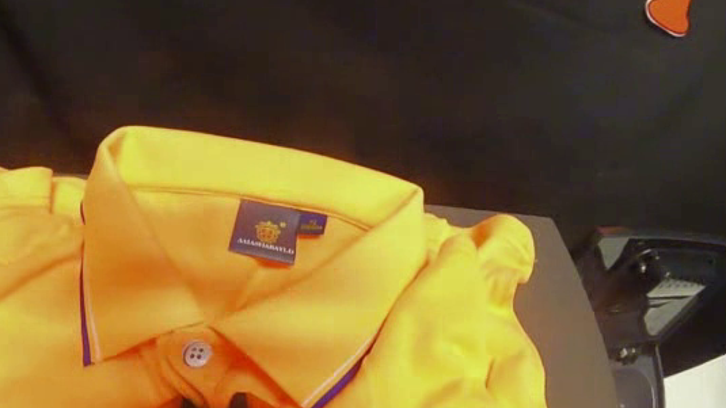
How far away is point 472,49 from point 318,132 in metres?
0.31

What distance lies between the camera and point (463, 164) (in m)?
0.83

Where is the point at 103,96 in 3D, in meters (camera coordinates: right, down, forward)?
(-0.393, -0.203, 0.580)

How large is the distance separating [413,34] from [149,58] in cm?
39.4

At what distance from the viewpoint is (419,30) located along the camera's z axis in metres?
0.61

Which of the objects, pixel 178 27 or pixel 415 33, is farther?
pixel 415 33

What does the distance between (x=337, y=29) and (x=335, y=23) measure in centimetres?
1.0

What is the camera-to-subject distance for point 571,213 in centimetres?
102.2

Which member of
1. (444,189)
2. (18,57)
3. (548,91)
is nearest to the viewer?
(18,57)

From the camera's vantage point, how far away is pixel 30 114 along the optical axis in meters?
0.56

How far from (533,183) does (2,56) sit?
41.05 inches

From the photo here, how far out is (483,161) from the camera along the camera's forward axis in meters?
0.84

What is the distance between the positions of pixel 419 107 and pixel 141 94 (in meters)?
0.45

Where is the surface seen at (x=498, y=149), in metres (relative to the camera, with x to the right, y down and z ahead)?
(0.272, -0.119, 0.821)

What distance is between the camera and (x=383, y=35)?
0.61 m

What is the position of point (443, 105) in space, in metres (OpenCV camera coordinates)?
(0.145, -0.188, 0.722)

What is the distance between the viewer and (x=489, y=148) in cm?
81.5

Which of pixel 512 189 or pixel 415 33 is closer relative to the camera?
pixel 415 33

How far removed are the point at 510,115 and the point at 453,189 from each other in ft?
0.69

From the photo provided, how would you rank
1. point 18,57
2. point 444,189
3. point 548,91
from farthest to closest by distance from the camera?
1. point 444,189
2. point 548,91
3. point 18,57

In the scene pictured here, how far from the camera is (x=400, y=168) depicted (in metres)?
0.81

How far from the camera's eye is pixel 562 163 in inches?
34.72
